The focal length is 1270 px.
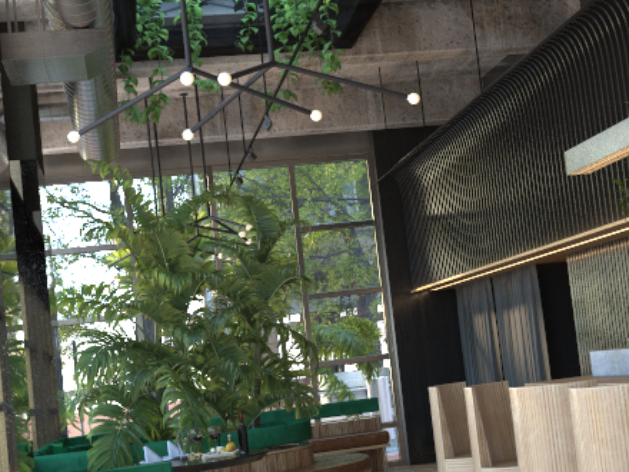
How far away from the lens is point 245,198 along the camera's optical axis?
11.8 metres

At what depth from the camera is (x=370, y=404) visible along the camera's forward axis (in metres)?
15.0

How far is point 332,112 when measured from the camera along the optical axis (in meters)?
14.6

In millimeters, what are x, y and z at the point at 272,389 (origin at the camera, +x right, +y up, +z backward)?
(-389, -1452, -12079)

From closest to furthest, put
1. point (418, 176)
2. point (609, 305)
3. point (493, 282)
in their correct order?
point (609, 305) → point (493, 282) → point (418, 176)

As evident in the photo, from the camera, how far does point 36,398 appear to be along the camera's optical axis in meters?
10.5

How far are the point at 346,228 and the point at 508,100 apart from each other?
16.2 ft

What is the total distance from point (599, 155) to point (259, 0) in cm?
438

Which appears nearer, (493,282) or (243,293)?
(243,293)

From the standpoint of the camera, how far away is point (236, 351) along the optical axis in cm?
1122

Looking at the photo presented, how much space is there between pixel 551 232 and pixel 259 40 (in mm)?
2771

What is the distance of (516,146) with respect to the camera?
10.8 m

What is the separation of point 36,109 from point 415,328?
564 centimetres

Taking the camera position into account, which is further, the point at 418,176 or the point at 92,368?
the point at 418,176

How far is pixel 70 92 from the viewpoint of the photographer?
9772mm

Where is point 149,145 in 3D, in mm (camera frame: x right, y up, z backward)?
(-1795, 994, -14102)

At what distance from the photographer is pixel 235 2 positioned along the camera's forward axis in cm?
1079

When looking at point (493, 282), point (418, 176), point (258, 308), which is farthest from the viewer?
point (418, 176)

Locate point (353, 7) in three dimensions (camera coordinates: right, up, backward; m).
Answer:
(0.31, 1.79, -9.95)

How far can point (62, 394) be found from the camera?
11.2 m

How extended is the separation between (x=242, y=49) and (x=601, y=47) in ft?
11.3

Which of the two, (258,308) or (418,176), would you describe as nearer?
(258,308)

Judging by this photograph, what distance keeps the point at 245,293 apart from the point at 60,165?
4.30 m
